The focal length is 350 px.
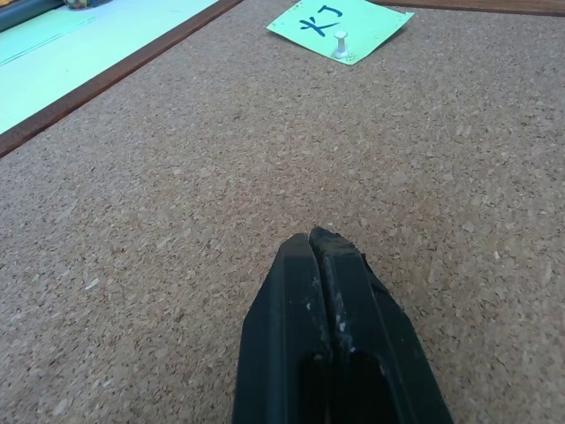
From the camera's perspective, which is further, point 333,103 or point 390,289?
point 333,103

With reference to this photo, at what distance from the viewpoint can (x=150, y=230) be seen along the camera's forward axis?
0.12 metres

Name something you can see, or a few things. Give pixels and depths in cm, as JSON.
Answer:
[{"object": "white pin", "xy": [340, 41], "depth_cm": 18.4}]

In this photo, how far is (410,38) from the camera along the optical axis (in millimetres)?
186

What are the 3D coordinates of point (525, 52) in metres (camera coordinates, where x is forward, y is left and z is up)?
(0.160, -0.114, 0.077)

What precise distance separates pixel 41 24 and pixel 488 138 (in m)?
0.43

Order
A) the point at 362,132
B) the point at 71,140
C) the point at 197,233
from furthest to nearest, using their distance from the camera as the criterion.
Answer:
the point at 71,140 > the point at 362,132 > the point at 197,233

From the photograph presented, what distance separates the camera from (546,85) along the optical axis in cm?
14.3

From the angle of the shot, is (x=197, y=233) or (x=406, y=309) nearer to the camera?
(x=406, y=309)

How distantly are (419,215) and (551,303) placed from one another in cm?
4.1

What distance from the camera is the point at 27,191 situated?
0.15 m

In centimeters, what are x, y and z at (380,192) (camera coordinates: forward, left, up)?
(12.0, -3.4, 0.8)

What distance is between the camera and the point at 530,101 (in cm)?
13.8

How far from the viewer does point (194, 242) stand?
0.387ft

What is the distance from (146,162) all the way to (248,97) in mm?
59

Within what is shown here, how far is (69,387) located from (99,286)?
0.03 meters

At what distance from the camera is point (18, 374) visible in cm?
9.7

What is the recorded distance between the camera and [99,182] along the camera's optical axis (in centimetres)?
14.7
